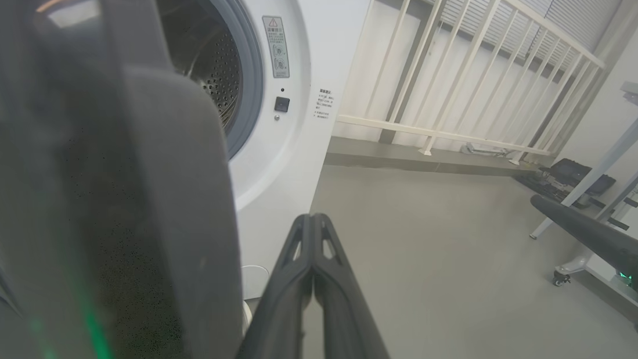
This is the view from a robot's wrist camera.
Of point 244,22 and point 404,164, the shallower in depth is point 244,22.
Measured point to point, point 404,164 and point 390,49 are 2 feet apart.
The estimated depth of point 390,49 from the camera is 4 feet.
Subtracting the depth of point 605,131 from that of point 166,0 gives -6 feet.
